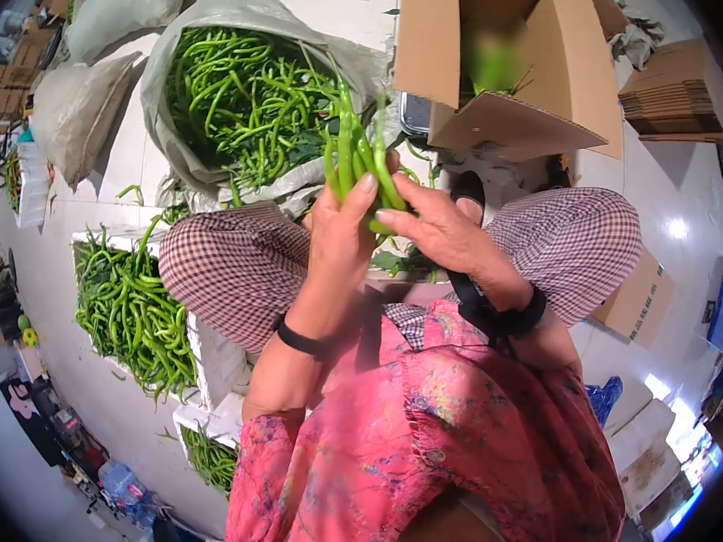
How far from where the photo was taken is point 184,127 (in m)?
0.516

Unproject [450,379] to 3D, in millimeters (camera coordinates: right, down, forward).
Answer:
(92, 113, 261)

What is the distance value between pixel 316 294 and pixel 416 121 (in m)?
0.441

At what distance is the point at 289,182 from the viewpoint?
589mm

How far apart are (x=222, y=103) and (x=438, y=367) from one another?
27.15 inches

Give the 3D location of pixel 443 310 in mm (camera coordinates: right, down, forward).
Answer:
(126, 61, 412)

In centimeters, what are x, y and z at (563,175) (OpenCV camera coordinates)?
(53.2, -23.8, 55.1)

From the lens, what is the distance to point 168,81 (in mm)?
429

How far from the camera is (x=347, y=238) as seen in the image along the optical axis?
0.254m

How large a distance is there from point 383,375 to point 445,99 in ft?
1.087

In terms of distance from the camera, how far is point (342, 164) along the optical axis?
0.796ft

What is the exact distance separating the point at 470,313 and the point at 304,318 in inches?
7.76

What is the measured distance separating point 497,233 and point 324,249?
341 mm

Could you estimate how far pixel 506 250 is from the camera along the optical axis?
42.3cm

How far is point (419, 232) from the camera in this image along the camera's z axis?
24.9 centimetres

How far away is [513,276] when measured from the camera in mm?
250

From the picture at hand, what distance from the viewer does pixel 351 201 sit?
0.815 ft
